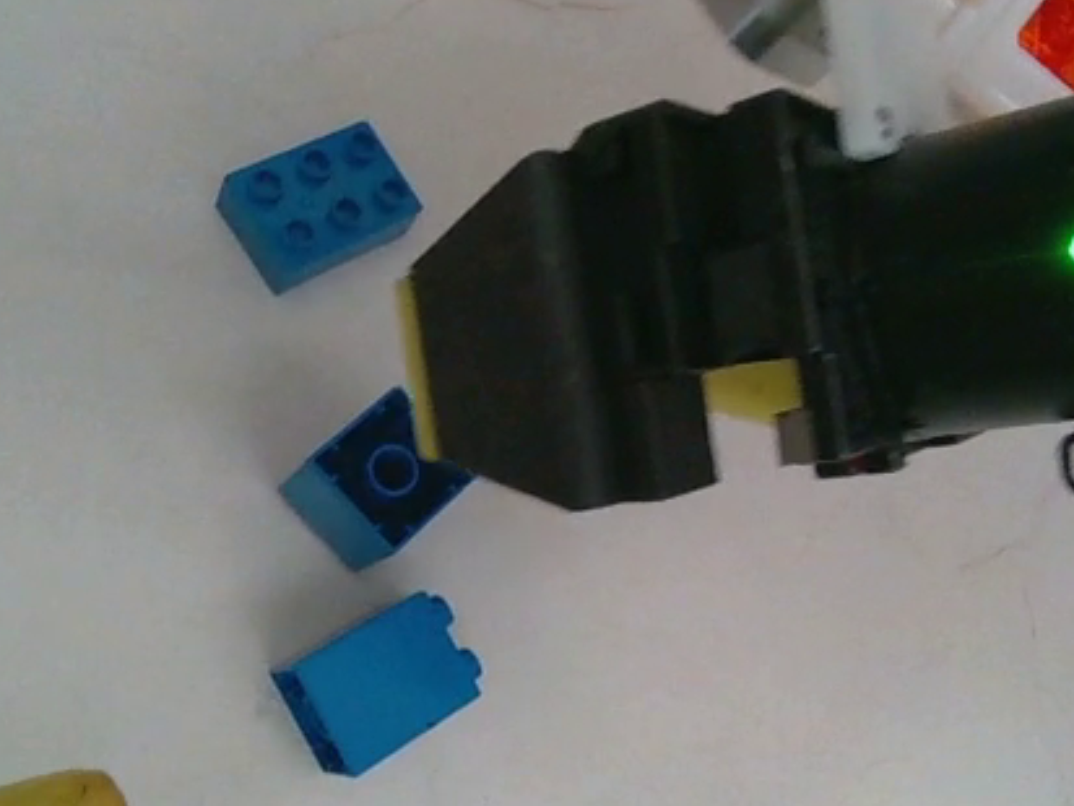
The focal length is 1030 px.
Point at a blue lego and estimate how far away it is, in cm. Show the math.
Position in the image: (331, 196)
Edge pixels: (239, 241), (396, 166)
Size in pixels = sqrt((396 - 239)^2 + (241 - 166)^2) = 174 px
Actual size: about 5.0 cm
Depth = focal length * actual size / size in pixels = 1030 * 5.0 / 174 = 29.6 cm
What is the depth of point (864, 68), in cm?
18.0
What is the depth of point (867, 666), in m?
0.368
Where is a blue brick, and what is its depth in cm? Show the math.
Position in the image: (391, 677)
Edge pixels: (302, 731), (456, 645)
Size in pixels = sqrt((456 - 302)^2 + (731 - 645)^2) = 176 px
Actual size: about 4.6 cm
Depth = focal length * actual size / size in pixels = 1030 * 4.6 / 176 = 26.9 cm
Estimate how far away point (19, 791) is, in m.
0.086
